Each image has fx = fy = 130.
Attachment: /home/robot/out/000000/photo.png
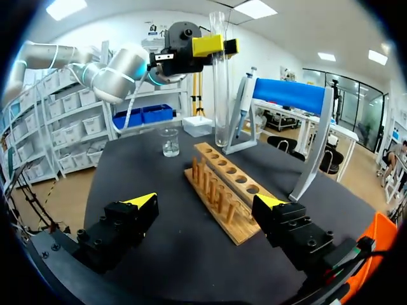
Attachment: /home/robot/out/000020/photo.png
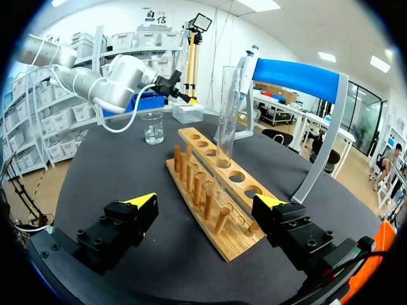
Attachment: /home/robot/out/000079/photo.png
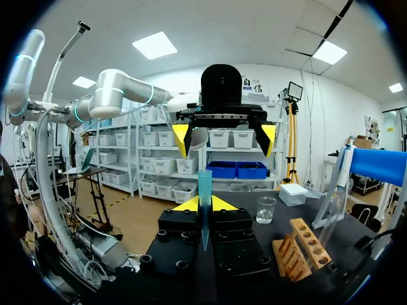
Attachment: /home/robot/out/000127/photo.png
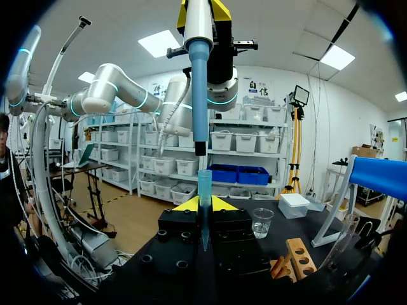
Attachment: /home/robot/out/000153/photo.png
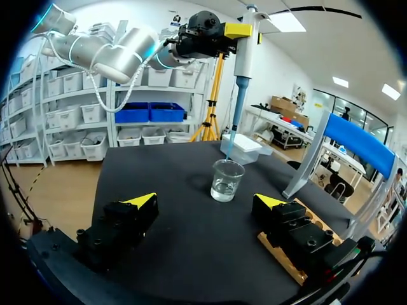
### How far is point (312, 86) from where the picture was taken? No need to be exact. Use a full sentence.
Measured from the camera, point (312, 86) is 383 cm away.

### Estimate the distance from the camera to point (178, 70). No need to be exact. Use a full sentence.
Looking through the camera, point (178, 70) is about 131 cm away.

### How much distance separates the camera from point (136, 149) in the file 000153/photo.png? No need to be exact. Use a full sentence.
Point (136, 149) in the file 000153/photo.png sits 43 cm from the camera.

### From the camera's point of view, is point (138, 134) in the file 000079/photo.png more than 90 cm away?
Yes

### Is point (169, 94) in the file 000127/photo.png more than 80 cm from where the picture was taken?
No

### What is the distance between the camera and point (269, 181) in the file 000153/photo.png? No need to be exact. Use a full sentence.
The picture puts point (269, 181) in the file 000153/photo.png at a depth of 39 cm.

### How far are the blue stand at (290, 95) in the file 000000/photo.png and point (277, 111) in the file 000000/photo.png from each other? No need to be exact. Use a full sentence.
The 3D distance between the blue stand at (290, 95) in the file 000000/photo.png and point (277, 111) in the file 000000/photo.png comes to 165 cm.

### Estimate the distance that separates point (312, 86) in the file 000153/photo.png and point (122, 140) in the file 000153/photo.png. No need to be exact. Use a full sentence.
Going straight from point (312, 86) in the file 000153/photo.png to point (122, 140) in the file 000153/photo.png covers 645 cm.

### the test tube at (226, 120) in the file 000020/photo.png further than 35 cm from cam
No

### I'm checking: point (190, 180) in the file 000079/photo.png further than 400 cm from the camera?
No

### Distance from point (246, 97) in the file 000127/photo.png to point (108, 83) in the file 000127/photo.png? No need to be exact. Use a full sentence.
The vector from point (108, 83) in the file 000127/photo.png to point (246, 97) in the file 000127/photo.png has a length of 227 cm.

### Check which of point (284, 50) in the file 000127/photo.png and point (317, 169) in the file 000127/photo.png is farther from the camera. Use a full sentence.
Comparing point (317, 169) in the file 000127/photo.png and point (284, 50) in the file 000127/photo.png, the more distant object is point (317, 169) in the file 000127/photo.png.

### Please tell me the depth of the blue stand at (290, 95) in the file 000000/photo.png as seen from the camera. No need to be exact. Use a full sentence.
From where the picture was taken, the blue stand at (290, 95) in the file 000000/photo.png is about 27 cm away.

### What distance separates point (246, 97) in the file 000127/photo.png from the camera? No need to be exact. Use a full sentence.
Along the camera's viewing axis, point (246, 97) in the file 000127/photo.png is 221 cm out.

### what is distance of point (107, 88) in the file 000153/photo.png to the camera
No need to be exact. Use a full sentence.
The z-distance from the camera to point (107, 88) in the file 000153/photo.png is 107 cm.

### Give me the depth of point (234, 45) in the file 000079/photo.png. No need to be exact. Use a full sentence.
The distance between the lens and point (234, 45) in the file 000079/photo.png is 170 cm.

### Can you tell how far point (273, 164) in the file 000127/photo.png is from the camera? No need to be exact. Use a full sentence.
The range from the camera to point (273, 164) in the file 000127/photo.png is 210 cm.

